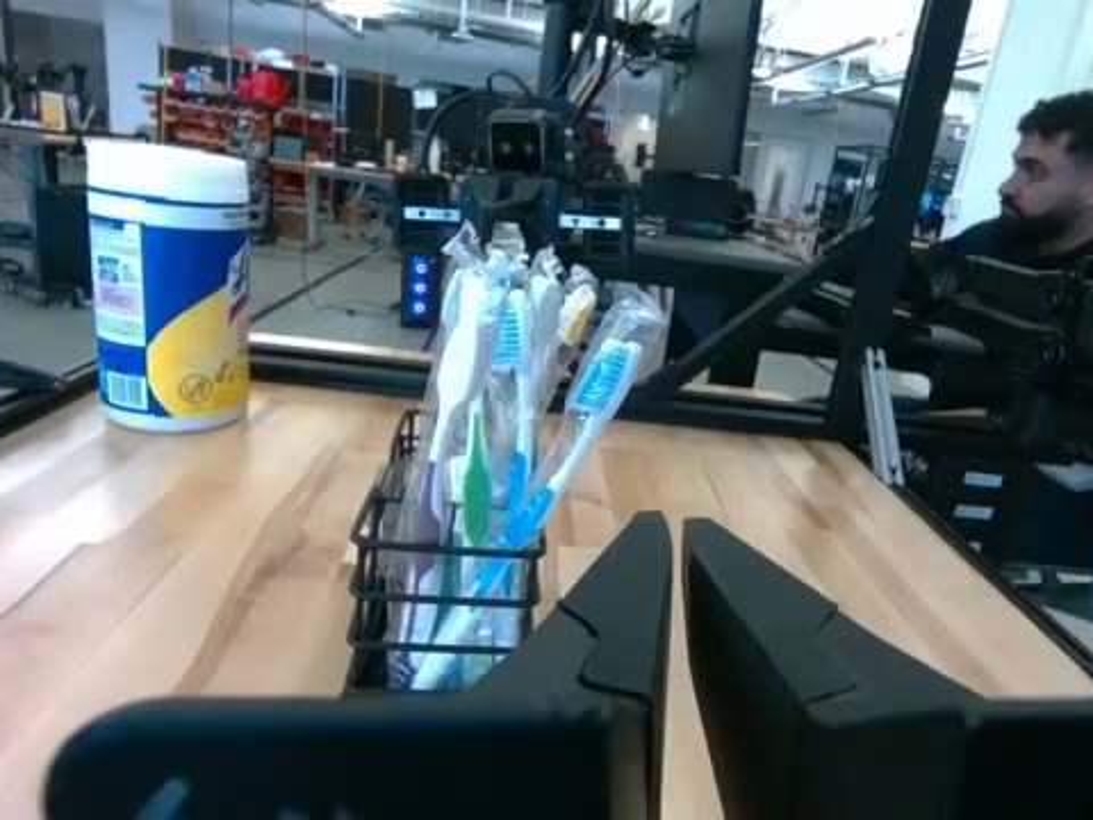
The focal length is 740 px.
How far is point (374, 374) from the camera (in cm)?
71.0
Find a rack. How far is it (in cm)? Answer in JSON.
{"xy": [376, 591], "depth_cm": 29.2}
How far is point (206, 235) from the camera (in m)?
0.546
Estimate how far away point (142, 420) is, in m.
0.556
